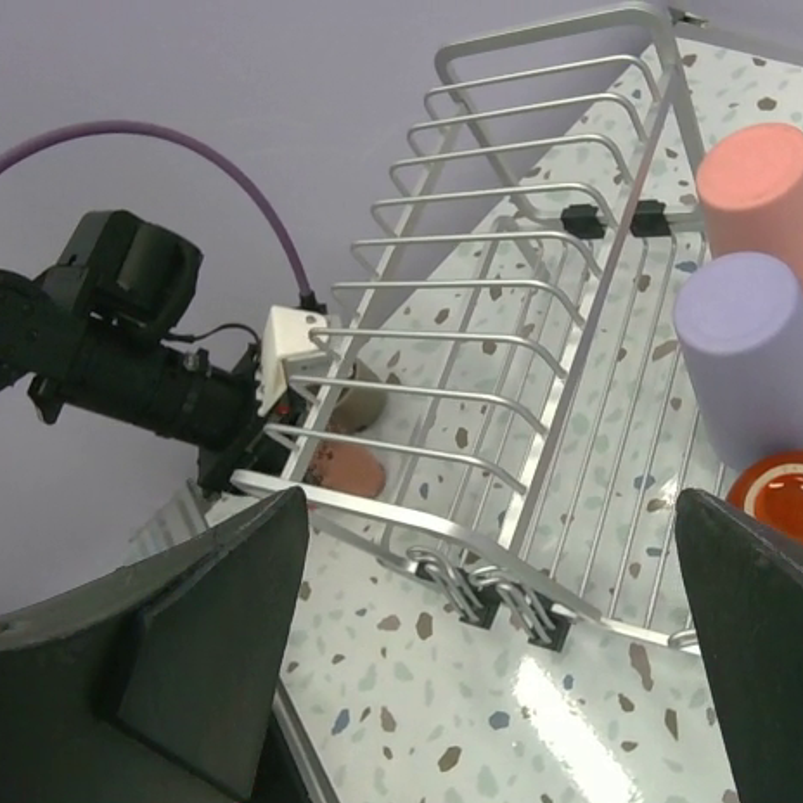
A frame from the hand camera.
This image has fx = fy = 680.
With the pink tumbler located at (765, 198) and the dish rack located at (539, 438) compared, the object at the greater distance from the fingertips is the pink tumbler.
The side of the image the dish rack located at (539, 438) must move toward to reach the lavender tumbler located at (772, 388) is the right.
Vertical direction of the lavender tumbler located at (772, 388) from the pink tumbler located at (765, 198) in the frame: down
